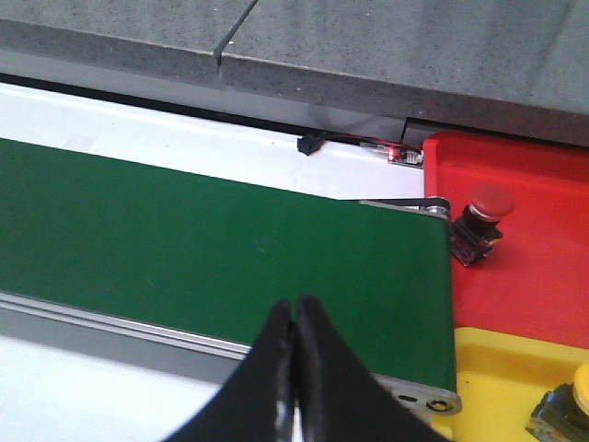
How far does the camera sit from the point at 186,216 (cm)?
around 36.8 cm
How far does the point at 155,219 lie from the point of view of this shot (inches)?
around 14.4 in
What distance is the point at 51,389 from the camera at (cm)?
around 33.8 cm
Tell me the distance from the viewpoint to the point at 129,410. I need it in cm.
around 33.0 cm
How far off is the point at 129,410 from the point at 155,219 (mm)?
around 141 mm
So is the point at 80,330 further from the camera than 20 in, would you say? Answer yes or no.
no
